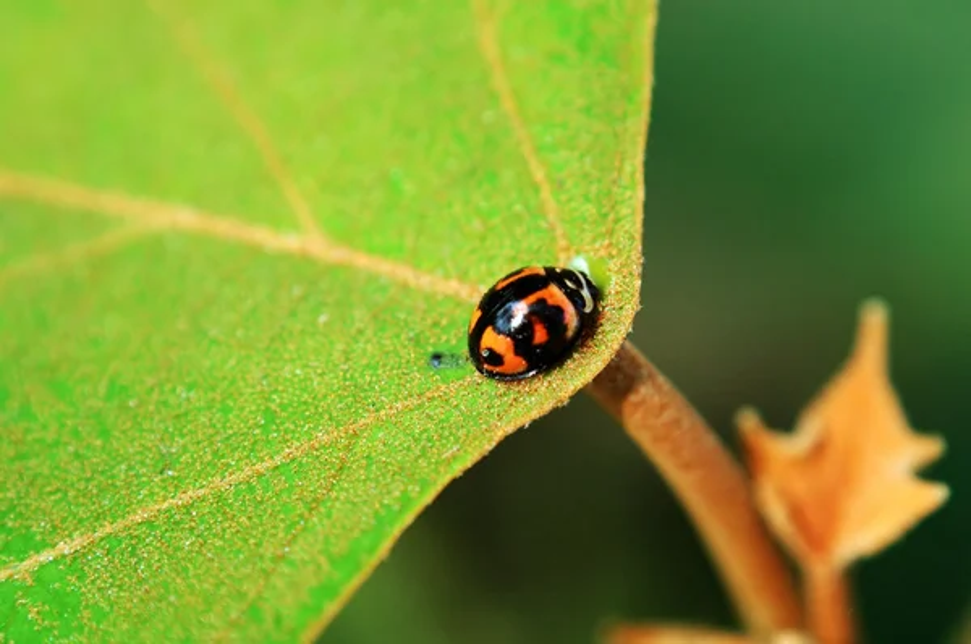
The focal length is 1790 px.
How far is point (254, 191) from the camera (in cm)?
7.9
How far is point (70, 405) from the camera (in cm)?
7.4
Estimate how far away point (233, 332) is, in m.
0.07
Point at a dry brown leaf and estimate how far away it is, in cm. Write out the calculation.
Position in the image: (843, 463)
Endpoints: (814, 567), (886, 308)
Size in the image = sqrt((886 - 814)^2 + (567 - 308)^2) = 269 px
True size ≈ 1.1 cm
Distance = focal length * true size / size in the image = 1790 * 1.1 / 269 = 7.3 cm
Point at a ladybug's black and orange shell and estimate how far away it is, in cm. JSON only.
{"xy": [531, 321], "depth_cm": 7.3}
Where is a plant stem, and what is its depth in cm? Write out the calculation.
Position in the image: (701, 487)
Endpoints: (617, 355), (792, 627)
Size in the image = sqrt((792 - 617)^2 + (627 - 355)^2) = 323 px
True size ≈ 1.3 cm
Distance = focal length * true size / size in the image = 1790 * 1.3 / 323 = 7.2 cm
